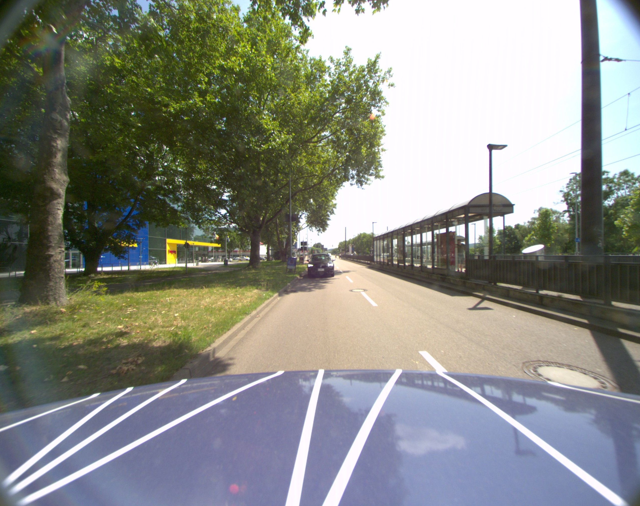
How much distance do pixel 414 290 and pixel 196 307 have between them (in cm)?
801

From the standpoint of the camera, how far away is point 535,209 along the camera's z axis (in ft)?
221

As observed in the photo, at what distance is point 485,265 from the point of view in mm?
7575

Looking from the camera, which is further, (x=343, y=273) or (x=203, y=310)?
(x=343, y=273)

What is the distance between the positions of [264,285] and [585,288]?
10.2 meters

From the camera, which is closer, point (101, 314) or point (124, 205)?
point (101, 314)

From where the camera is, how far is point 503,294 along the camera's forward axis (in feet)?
21.7

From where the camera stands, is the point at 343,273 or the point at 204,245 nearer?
the point at 343,273

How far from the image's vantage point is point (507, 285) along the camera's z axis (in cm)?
666

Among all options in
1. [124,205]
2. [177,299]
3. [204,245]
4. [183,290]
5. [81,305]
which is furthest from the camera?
[204,245]

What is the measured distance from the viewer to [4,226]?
2276cm

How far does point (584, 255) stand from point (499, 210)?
4.17 m

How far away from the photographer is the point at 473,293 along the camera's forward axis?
779cm

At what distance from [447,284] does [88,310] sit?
38.7 feet

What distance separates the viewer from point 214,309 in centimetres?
634

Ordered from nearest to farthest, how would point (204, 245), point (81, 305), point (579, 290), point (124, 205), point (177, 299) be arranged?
point (579, 290) < point (81, 305) < point (177, 299) < point (124, 205) < point (204, 245)

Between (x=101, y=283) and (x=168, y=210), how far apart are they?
43.4ft

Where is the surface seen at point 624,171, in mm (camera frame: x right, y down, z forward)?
(51643, -13685, 38473)

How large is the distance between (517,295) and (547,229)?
4366 cm

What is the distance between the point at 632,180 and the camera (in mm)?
37704

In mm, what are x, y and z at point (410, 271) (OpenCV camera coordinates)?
(5795, 1158, 14507)

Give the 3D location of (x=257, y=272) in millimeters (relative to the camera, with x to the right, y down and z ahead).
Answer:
(-5314, 1625, 19435)

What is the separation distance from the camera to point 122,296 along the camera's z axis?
9.17 meters
